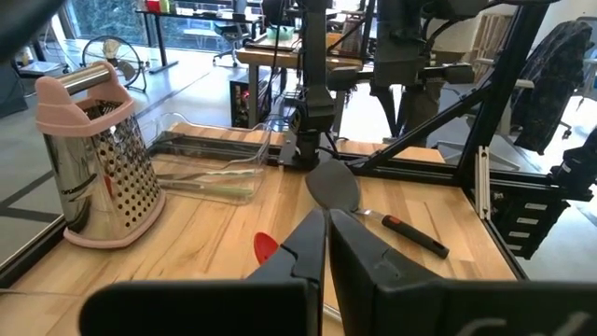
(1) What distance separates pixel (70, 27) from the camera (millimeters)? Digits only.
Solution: 4289
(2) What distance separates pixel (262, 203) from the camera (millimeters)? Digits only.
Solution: 592
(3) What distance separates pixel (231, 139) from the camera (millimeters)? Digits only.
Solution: 800
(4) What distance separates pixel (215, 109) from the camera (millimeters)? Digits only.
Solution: 3177
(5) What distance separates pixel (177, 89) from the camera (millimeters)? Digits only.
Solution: 3660
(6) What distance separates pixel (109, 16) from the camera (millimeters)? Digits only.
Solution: 4250
